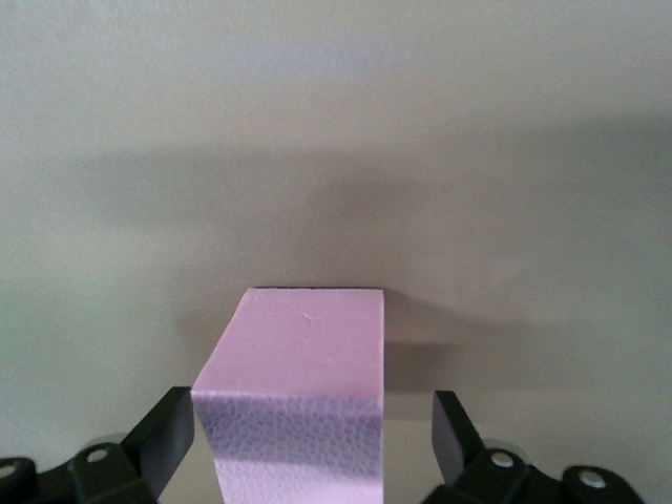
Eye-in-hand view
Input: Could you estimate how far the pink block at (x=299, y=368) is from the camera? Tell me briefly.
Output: That's 12.9 centimetres.
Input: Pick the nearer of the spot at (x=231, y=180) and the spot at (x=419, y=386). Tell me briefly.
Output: I'd say the spot at (x=231, y=180).
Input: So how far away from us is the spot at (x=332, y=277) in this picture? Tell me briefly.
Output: Around 17.8 centimetres.
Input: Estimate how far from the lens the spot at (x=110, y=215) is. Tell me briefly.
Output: 17.7 centimetres, roughly.
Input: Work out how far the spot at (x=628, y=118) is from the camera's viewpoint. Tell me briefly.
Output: About 13.8 centimetres from the camera.
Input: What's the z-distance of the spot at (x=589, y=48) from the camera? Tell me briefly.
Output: Looks like 13.1 centimetres.
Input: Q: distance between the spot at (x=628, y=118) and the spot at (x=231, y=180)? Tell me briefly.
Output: Close to 14.6 centimetres.
